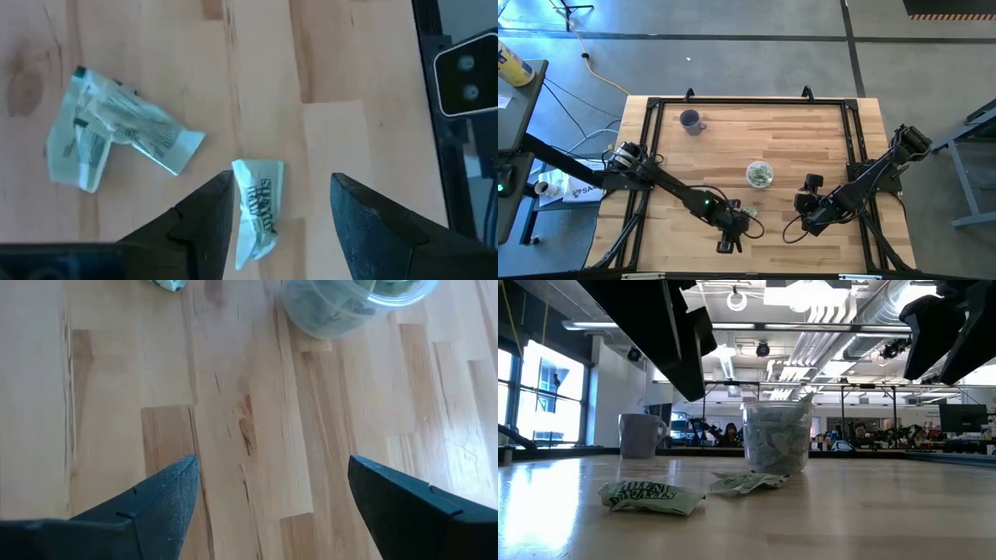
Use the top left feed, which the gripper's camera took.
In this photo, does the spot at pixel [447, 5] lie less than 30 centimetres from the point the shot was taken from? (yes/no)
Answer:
Yes.
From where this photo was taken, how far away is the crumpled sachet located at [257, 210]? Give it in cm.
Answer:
16.3 centimetres.
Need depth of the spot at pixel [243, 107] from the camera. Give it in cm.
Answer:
Its depth is about 17.7 centimetres.
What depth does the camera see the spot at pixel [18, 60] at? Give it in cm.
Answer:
Roughly 15.9 centimetres.
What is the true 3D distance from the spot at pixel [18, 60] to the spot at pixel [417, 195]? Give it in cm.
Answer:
Best guess: 25.4 centimetres.
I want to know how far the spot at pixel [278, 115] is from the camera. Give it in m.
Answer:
The camera is 0.180 metres from the spot at pixel [278, 115].
